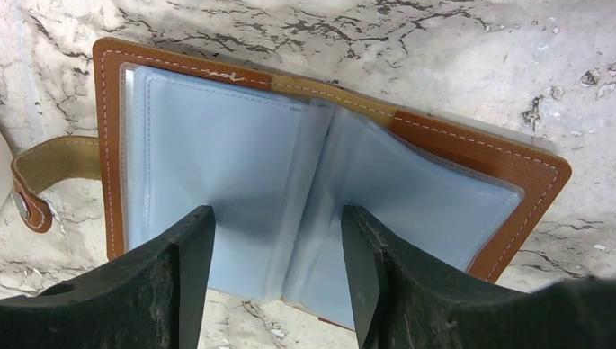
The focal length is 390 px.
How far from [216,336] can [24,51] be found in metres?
0.165

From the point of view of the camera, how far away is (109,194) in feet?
0.521

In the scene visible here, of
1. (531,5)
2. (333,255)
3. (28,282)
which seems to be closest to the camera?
(531,5)

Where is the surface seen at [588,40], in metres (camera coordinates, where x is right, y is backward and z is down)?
(0.080, -0.111, -0.038)

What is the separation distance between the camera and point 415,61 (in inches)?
4.87

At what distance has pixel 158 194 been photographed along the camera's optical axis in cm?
15.1

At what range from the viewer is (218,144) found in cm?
13.7

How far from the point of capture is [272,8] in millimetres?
125

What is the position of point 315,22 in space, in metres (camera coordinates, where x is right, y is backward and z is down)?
(0.002, -0.124, -0.049)

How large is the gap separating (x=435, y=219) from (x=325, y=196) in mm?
40

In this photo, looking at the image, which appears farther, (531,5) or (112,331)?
(531,5)

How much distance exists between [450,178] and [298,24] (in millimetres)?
72

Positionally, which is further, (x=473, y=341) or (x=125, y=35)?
(x=125, y=35)

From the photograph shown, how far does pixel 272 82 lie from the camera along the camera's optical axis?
131 millimetres

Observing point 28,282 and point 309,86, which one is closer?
point 309,86

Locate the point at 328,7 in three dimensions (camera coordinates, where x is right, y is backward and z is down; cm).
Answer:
(0.6, -12.2, -5.3)

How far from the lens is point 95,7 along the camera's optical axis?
138mm

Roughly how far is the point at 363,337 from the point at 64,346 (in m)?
0.081

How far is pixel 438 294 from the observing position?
0.067m

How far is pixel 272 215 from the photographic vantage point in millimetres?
150

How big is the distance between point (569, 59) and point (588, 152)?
0.032 m

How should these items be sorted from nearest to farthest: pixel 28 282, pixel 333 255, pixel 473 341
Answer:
1. pixel 473 341
2. pixel 333 255
3. pixel 28 282

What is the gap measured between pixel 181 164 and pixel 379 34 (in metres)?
0.083
